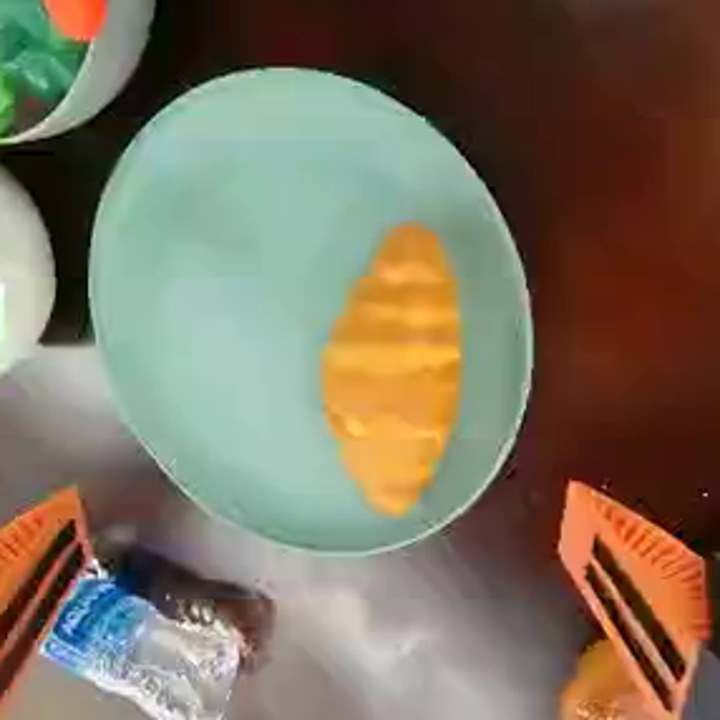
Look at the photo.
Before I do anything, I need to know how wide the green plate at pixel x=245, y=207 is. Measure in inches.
My estimate is 9.9 inches.

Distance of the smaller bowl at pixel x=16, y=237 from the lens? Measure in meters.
Its depth is about 0.335 meters.

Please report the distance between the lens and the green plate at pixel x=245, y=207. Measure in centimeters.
About 31.2 centimeters from the camera.

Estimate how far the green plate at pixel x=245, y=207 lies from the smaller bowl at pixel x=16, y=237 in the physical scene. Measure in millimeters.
I get 133 millimeters.

